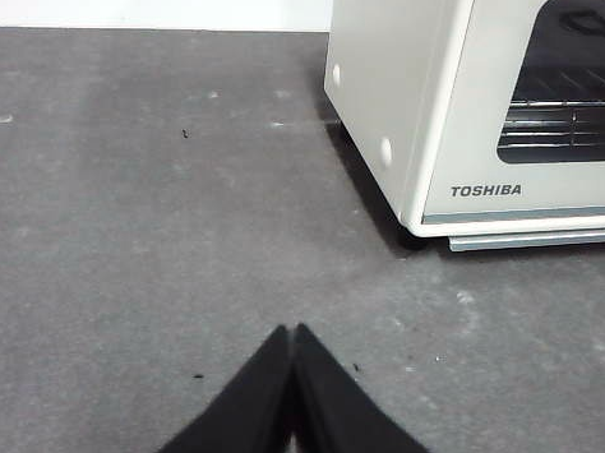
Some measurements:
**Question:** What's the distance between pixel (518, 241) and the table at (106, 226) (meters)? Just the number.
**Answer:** 0.245

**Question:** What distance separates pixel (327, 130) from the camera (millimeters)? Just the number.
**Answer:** 486

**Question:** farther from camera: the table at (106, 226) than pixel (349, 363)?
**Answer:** Yes

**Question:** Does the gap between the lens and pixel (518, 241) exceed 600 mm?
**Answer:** No

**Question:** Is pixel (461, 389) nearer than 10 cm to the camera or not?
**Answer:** No

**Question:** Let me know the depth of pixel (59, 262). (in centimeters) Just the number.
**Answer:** 32.2

